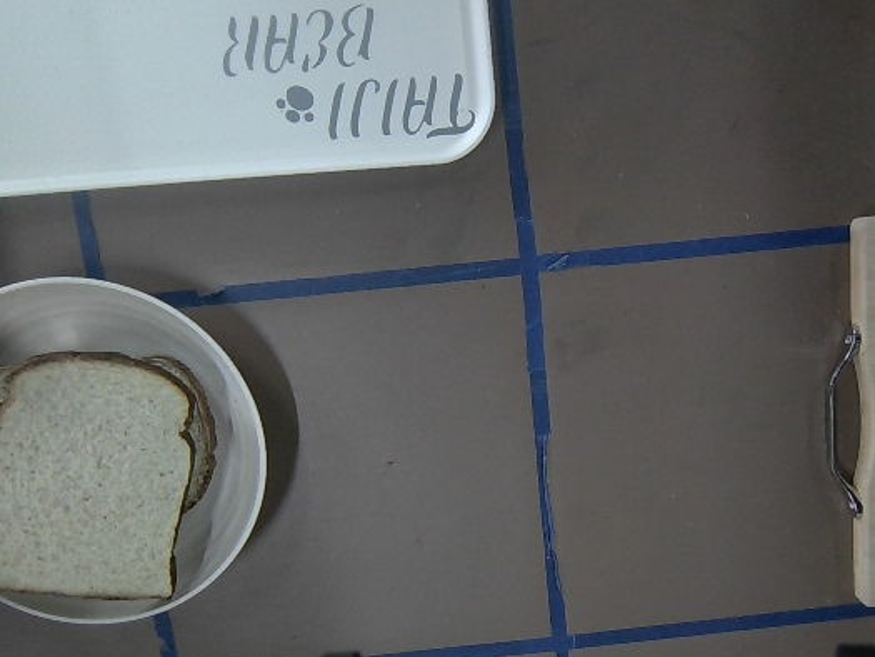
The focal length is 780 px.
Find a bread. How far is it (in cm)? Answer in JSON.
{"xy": [97, 457], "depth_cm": 41.4}
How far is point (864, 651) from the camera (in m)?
0.139
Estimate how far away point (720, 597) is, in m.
0.492
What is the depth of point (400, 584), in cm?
48.0
